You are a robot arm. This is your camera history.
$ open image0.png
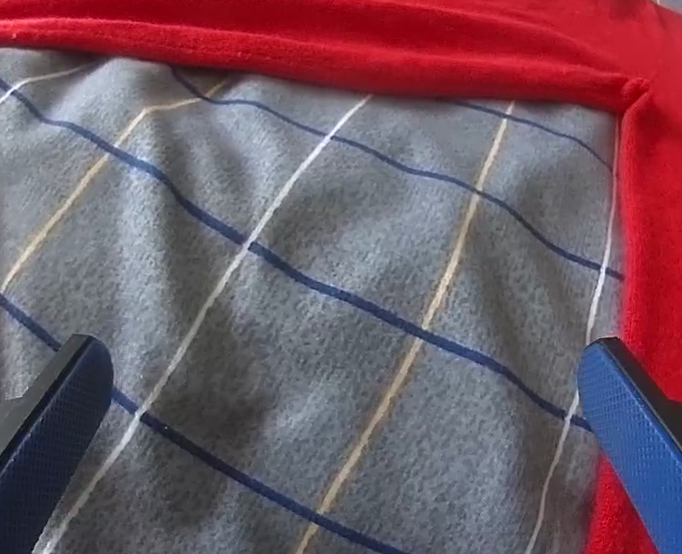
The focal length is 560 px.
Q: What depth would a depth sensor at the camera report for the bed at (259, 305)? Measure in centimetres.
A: About 13.5 centimeters from the camera.
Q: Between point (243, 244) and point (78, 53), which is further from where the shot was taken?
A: Point (78, 53).
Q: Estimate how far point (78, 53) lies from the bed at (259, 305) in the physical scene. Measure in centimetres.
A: Somewhere around 11.8 centimeters.
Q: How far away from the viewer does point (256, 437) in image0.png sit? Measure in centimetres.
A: I'd say 12.4 centimeters.
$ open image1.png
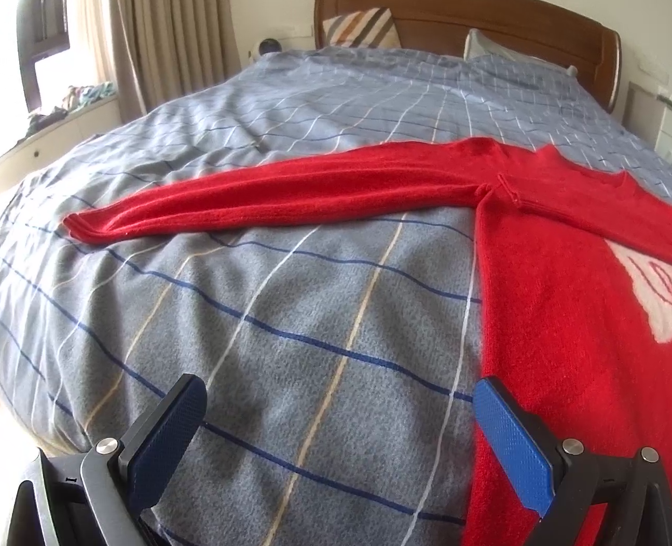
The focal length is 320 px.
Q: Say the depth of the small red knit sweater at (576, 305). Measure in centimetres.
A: Estimated at 13.5 centimeters.
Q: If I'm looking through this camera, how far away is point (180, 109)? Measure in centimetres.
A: Maybe 53.4 centimeters.
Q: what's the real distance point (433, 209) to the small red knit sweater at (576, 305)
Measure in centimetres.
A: About 11.2 centimeters, straight-line.
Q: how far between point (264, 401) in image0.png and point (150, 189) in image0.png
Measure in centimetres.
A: The distance is about 6.2 centimeters.
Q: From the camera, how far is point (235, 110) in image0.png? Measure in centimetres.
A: Looks like 17.3 centimeters.
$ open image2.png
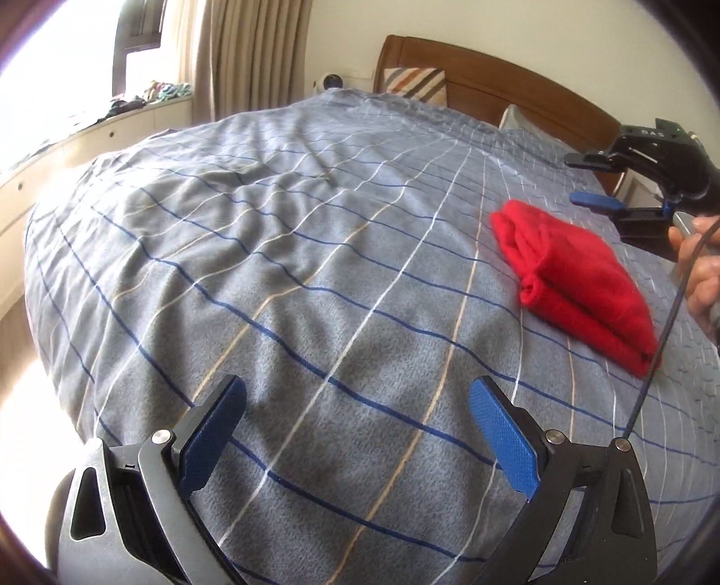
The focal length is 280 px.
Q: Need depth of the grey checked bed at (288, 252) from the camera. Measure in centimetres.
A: Roughly 19.5 centimeters from the viewpoint.
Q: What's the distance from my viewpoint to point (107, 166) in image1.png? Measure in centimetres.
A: Approximately 31.7 centimeters.
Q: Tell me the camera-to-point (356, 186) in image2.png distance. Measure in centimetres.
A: About 30.4 centimeters.
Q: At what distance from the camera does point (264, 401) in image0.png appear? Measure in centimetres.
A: I'd estimate 12.7 centimeters.
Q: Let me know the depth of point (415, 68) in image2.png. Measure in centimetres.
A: The camera is 127.5 centimeters from point (415, 68) in image2.png.
